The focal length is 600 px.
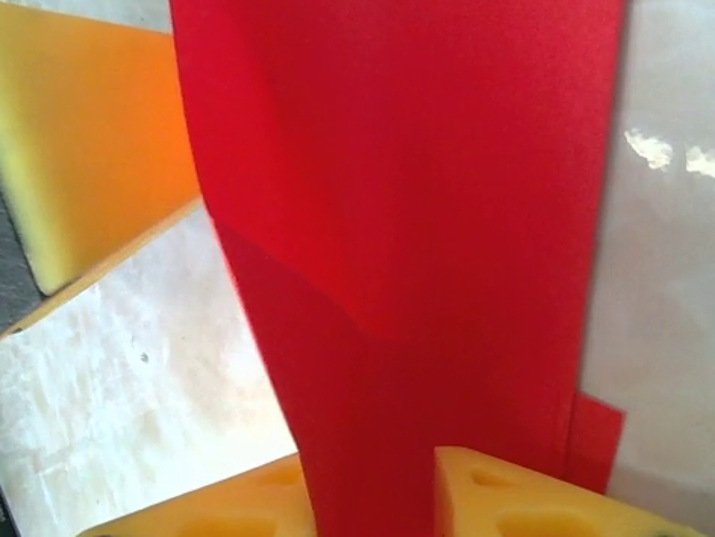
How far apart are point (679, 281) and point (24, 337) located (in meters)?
0.303

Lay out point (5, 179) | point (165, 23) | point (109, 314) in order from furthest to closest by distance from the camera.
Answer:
point (109, 314), point (165, 23), point (5, 179)

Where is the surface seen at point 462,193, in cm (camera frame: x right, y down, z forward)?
(1.6, -1.1, 8.9)

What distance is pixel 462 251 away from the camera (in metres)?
0.090

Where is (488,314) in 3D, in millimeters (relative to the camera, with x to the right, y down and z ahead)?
(20, 7, 89)

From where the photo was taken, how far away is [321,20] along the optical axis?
0.314 ft

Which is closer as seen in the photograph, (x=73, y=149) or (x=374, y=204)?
(x=73, y=149)

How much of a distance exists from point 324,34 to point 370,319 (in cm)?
4.7

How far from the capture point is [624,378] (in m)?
0.079

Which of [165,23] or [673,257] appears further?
[165,23]

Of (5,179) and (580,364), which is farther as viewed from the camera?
(580,364)

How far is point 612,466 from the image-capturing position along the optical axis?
0.082 meters

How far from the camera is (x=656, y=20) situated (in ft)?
0.239

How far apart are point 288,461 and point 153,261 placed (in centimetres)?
11.6

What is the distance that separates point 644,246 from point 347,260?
0.150ft

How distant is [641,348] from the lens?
0.254 ft

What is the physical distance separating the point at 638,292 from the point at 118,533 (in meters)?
0.069

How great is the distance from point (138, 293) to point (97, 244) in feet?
0.438

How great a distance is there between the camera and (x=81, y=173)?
0.066 metres

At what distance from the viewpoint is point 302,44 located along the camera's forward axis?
0.097 m

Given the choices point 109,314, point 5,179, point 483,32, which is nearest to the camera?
point 5,179

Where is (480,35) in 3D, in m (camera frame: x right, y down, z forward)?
(0.018, -0.033, 0.084)

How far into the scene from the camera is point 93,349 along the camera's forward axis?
0.228 m
